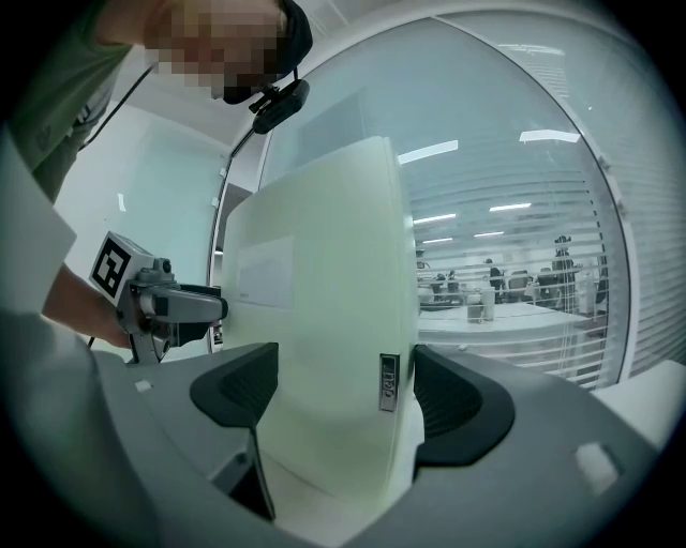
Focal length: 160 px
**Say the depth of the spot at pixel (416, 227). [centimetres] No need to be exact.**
30 cm from the camera.

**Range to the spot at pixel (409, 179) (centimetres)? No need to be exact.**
Depth: 31 cm.

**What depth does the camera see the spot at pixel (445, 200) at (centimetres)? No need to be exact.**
About 27 cm.

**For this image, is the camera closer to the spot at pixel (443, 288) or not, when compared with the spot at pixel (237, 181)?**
yes

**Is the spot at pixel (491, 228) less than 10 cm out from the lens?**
no

